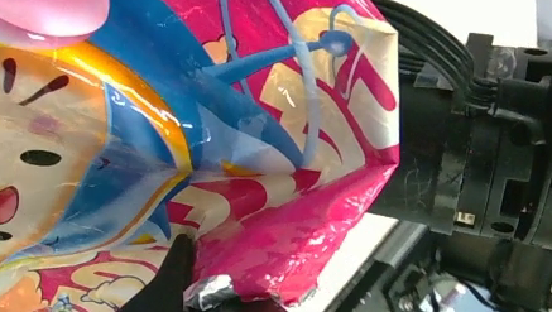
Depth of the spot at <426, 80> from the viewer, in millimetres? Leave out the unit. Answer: 160
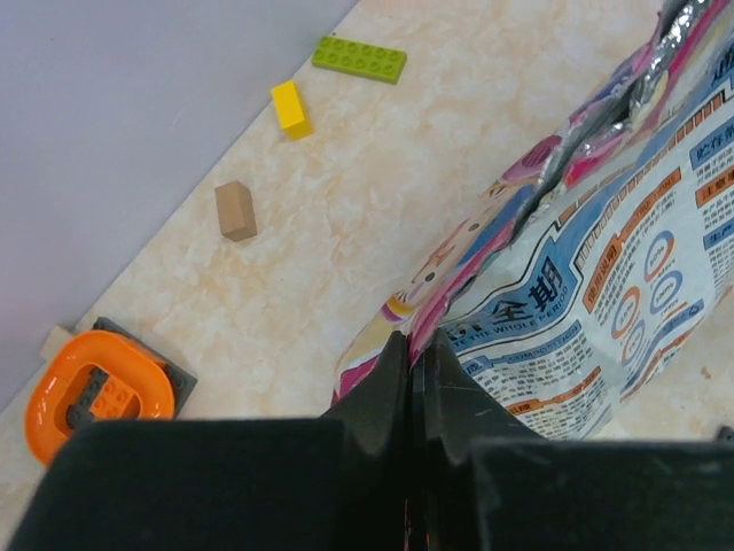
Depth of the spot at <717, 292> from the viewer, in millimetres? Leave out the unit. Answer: 245
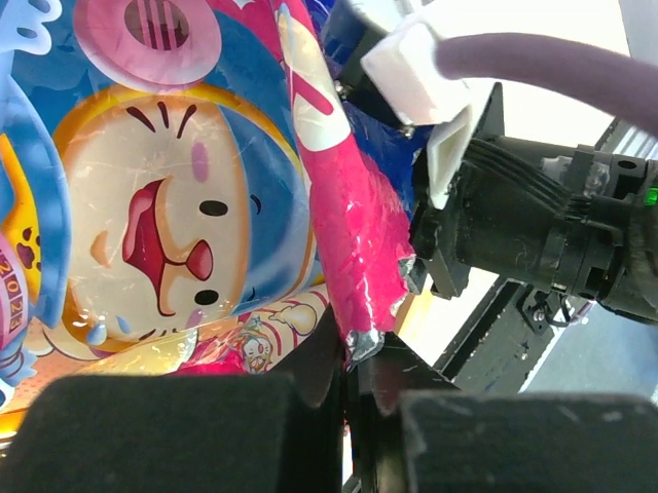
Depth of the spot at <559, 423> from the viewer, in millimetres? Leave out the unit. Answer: 31
